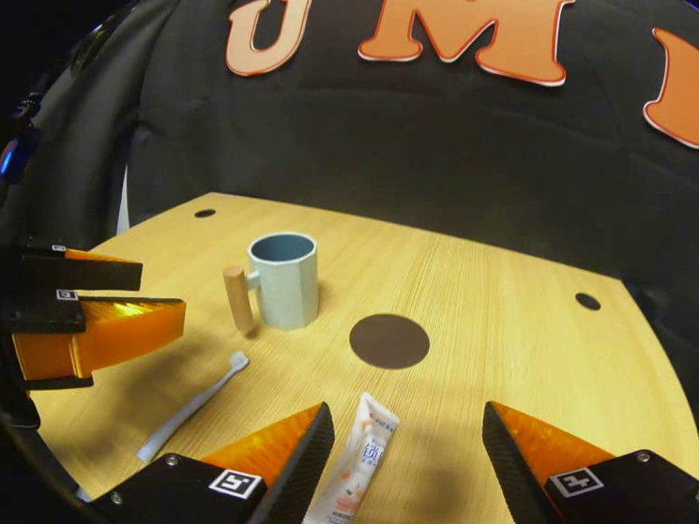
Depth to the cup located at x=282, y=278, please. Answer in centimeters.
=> It's roughly 29.2 centimeters from the lens.
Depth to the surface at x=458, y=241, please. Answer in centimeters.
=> It's roughly 55.4 centimeters from the lens.
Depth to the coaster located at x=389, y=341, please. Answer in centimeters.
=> It's roughly 31.3 centimeters from the lens.
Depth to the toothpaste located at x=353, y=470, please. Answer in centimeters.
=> It's roughly 16.5 centimeters from the lens.
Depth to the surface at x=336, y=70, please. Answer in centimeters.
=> It's roughly 47.2 centimeters from the lens.
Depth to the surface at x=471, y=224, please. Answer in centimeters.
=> It's roughly 54.1 centimeters from the lens.
